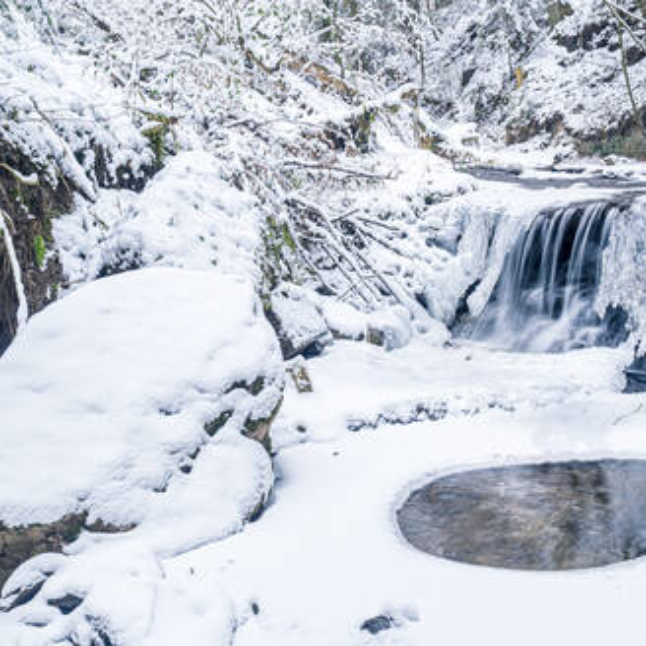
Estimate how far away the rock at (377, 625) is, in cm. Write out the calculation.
Endpoints: (361, 629), (392, 617)
Actual span ≈ 13.4 cm
Span in the image = √((392 − 361)² + (629 − 617)²) = 33 px
Focal length ≈ 690 px
Distance from the camera = focal length × actual span ÷ span in the image = 690 × 13.4 ÷ 33 = 280.2 cm
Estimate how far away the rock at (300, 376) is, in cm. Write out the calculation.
Endpoints: (294, 360), (307, 392)
Actual span ≈ 29.8 cm
Span in the image = √((307 − 294)² + (392 − 360)²) = 35 px
Distance from the camera = focal length × actual span ÷ span in the image = 690 × 29.8 ÷ 35 = 587.5 cm
